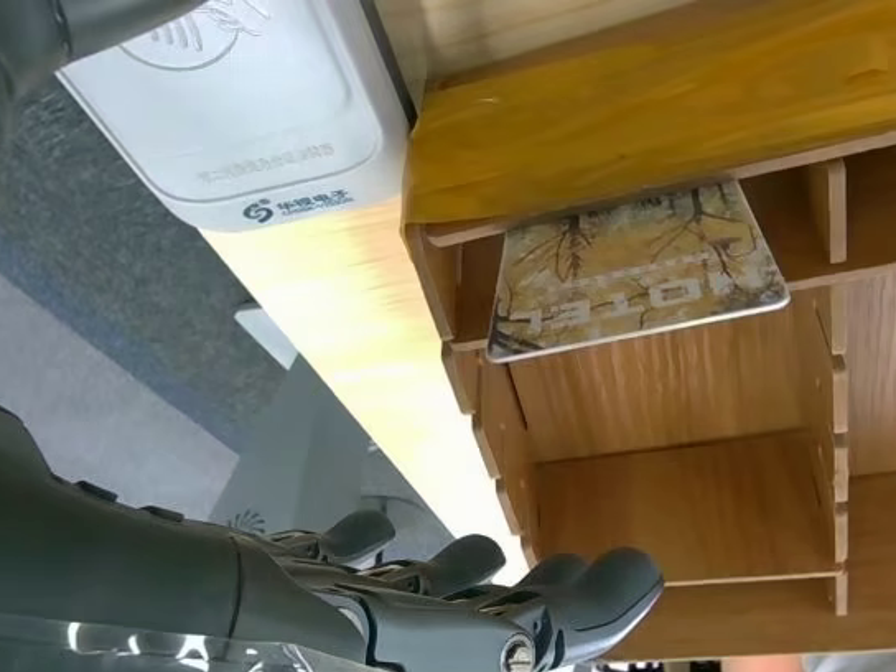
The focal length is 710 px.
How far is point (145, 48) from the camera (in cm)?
17.9
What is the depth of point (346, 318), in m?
0.313
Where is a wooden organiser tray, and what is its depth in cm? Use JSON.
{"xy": [804, 527], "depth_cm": 22.5}
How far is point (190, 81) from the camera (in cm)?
18.6
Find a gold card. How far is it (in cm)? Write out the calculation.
Location: (659, 264)
Endpoints: (496, 296), (764, 242)
Apparent size = √((764 − 496)² + (296 − 242)²) = 273 px
Physical size ≈ 5.2 cm
Depth = focal length × physical size ÷ apparent size = 710 × 5.2 ÷ 273 = 13.5 cm
